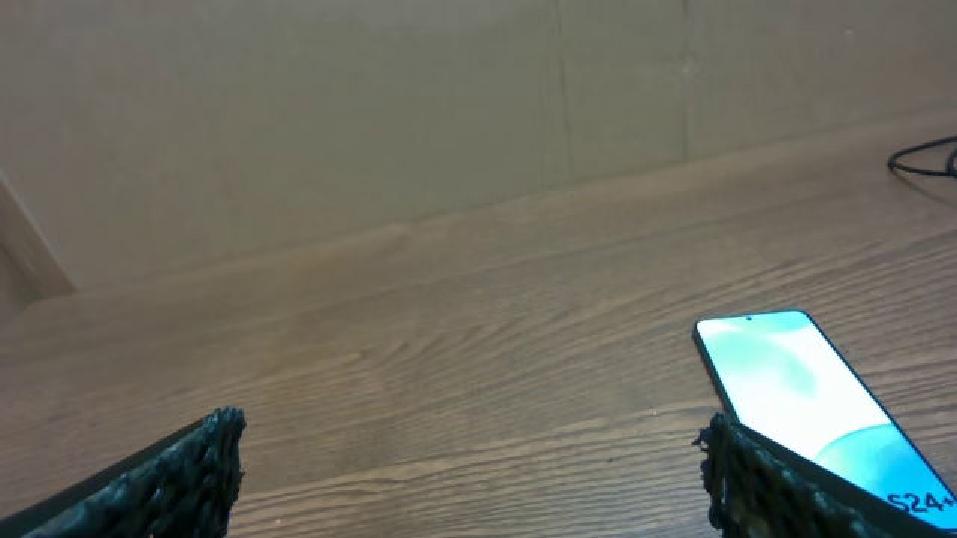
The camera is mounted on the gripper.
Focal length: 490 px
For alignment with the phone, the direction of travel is right.
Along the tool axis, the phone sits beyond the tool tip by 14.6 cm.
